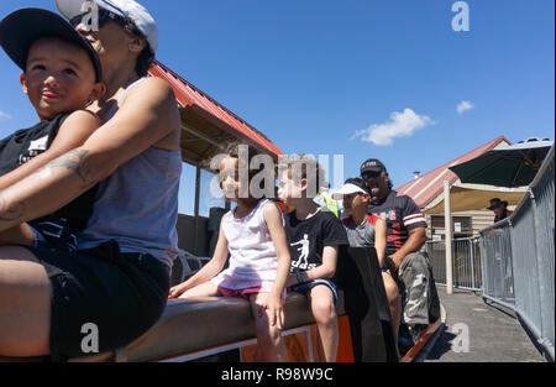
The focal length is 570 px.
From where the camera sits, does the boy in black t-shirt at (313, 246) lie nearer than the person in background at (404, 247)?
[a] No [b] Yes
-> b
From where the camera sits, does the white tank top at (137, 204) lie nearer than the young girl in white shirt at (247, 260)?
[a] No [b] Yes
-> b
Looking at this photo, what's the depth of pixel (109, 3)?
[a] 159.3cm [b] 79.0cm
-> a
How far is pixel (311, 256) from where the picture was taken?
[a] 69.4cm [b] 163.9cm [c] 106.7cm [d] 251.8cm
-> d
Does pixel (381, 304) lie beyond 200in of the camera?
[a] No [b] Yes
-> a
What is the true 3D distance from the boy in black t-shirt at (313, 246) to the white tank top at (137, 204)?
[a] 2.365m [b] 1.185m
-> b
